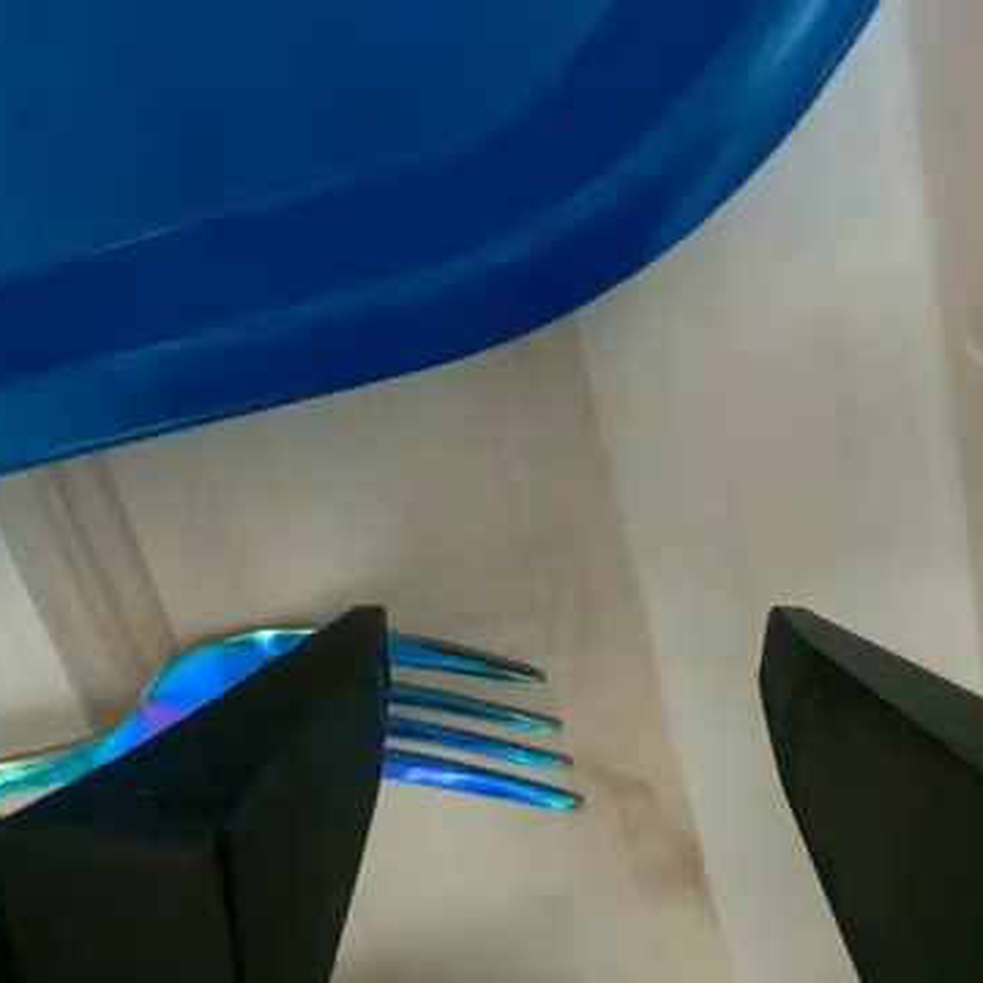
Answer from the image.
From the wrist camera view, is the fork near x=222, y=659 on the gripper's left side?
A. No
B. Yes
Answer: B
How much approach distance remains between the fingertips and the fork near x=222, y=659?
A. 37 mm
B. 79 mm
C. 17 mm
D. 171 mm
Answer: C
